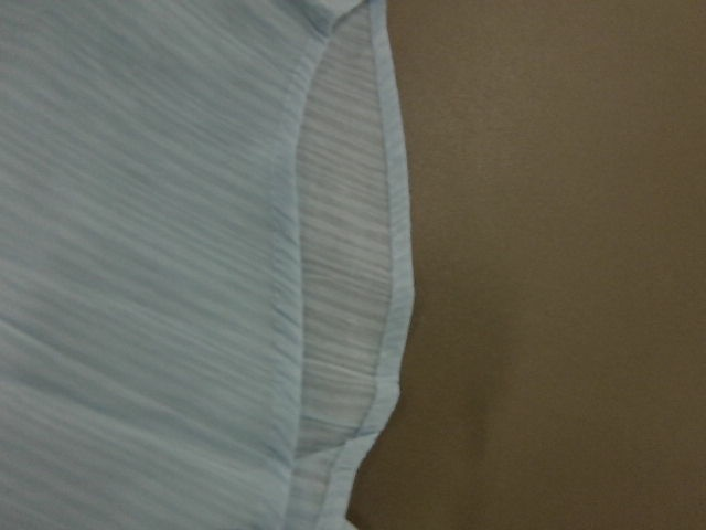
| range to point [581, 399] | 194 mm |
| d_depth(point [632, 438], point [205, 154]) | 26 mm |
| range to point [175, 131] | 171 mm |
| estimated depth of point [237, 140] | 175 mm |
